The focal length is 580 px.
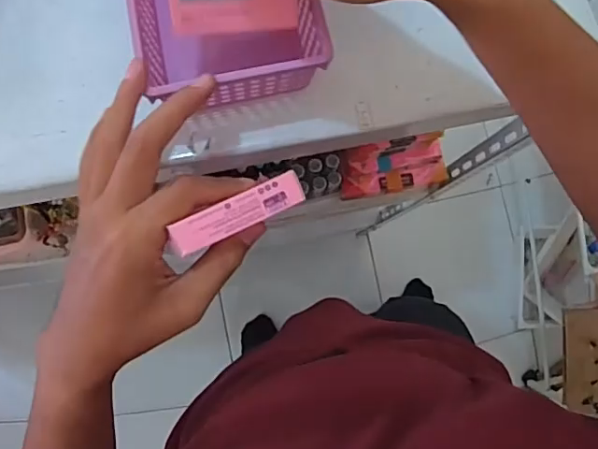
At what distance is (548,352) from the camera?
136.4 centimetres

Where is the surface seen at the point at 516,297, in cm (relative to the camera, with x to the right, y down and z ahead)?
(57.5, 20.5, 145.1)

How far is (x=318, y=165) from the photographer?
789mm

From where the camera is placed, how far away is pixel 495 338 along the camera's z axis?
1.46 metres

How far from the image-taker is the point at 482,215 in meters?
1.48

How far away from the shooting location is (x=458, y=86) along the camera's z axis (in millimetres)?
405

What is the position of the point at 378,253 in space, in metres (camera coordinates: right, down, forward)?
(0.213, 0.080, 1.537)

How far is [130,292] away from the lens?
300mm

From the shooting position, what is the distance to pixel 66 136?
38.8 centimetres

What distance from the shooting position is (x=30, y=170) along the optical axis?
0.38m

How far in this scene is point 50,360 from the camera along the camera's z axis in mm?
325
